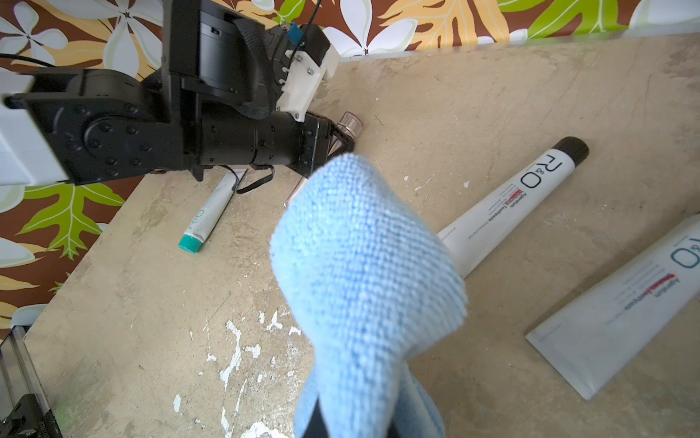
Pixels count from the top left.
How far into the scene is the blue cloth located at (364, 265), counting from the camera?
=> I'd estimate 6 cm.
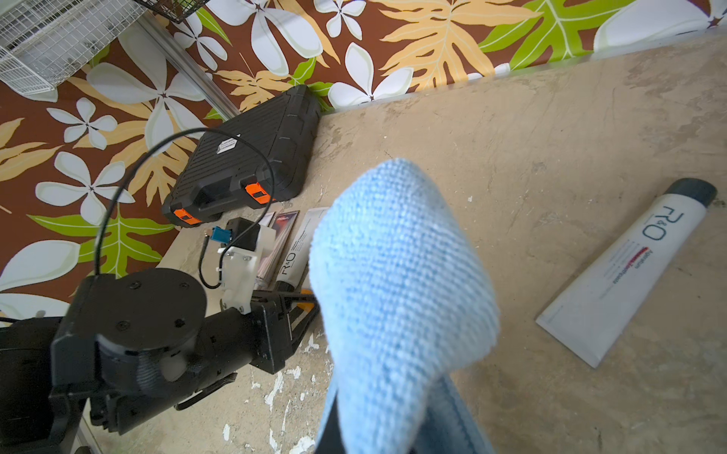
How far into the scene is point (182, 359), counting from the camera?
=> I'd estimate 18 cm.
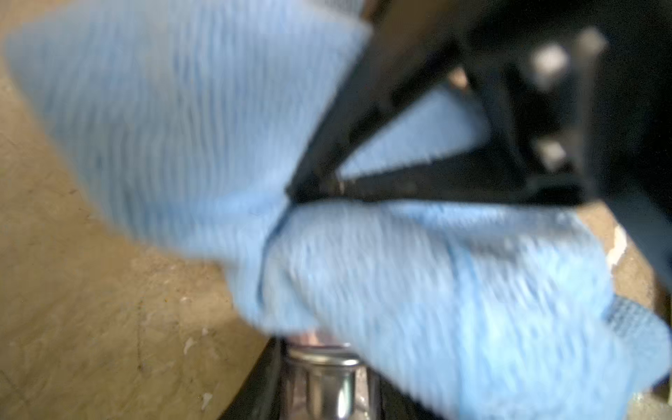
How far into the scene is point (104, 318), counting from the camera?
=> I'd estimate 9 cm.
